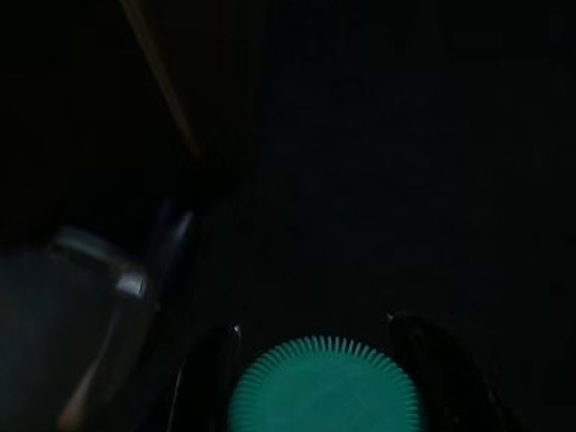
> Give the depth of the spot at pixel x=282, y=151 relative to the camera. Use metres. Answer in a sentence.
From the viewpoint of this photo, the spot at pixel x=282, y=151 is 0.659 m away.
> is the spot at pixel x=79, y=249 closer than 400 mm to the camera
yes
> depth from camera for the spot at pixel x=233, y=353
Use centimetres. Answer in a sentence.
The depth of the spot at pixel x=233, y=353 is 9.3 cm.
